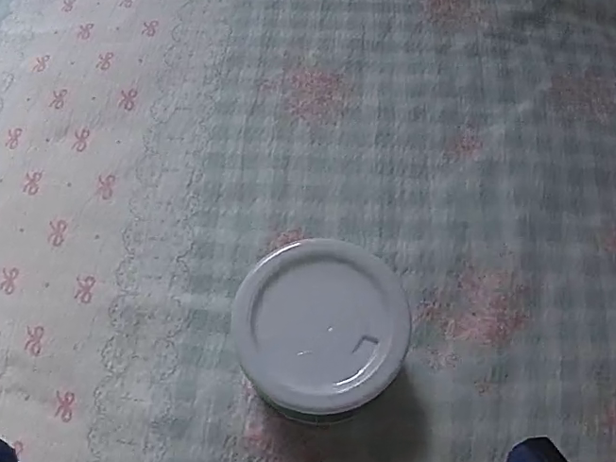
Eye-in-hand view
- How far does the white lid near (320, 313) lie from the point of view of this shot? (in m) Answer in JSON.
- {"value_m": 0.220}
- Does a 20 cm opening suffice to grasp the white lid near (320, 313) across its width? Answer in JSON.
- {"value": true}
